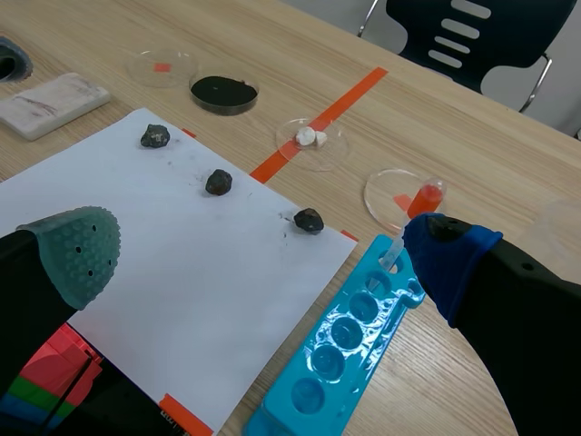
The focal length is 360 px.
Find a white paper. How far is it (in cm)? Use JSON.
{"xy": [216, 277], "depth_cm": 30.1}
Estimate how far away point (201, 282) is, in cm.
29.6
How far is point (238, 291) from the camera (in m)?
0.297
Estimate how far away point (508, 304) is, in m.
0.076
